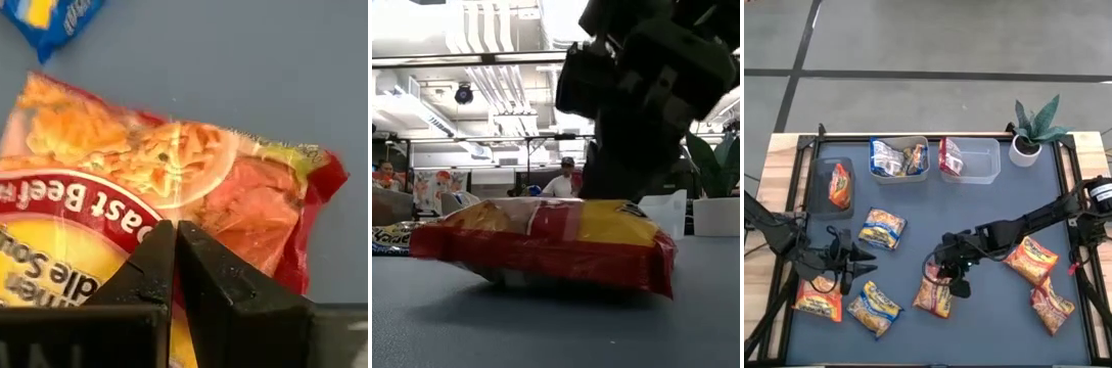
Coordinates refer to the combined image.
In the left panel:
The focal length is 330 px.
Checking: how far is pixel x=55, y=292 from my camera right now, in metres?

0.105 m

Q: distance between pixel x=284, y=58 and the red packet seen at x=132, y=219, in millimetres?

103 mm

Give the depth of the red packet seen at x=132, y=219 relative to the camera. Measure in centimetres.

10.8 cm

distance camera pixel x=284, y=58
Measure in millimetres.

154 mm

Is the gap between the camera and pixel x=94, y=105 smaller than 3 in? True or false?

False

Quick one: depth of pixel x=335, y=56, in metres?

0.149 m

